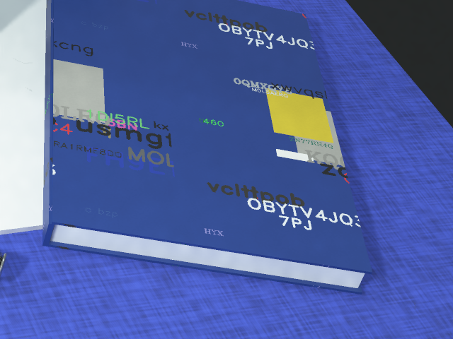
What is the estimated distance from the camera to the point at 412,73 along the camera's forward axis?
6.713ft

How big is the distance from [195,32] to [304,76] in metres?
0.05

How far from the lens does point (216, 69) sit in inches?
22.26

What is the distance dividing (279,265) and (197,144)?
0.06 m

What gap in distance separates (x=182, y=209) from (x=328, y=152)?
83mm

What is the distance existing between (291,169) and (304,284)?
0.06m

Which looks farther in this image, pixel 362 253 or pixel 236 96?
pixel 236 96

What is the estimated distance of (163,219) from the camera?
0.48 m

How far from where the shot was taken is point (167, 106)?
1.752 ft

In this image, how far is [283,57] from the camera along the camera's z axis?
58.9 centimetres

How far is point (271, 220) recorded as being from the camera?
1.629ft

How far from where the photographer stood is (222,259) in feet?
1.58

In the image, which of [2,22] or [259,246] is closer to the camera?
[259,246]

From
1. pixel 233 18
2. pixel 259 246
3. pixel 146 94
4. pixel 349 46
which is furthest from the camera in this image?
pixel 349 46

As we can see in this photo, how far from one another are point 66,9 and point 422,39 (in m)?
1.62

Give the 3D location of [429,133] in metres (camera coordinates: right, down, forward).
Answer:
(0.091, -0.016, 0.602)

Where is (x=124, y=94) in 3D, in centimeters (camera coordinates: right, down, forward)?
(-4.0, -3.0, 53.2)

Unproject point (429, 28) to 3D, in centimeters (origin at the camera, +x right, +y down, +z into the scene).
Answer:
(33.0, -22.9, 217.6)

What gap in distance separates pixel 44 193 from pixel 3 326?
0.218 ft

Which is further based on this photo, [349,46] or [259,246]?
[349,46]

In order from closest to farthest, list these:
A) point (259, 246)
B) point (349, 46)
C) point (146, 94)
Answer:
point (259, 246), point (146, 94), point (349, 46)

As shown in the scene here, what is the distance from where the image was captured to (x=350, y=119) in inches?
23.31

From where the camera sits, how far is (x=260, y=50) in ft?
1.93
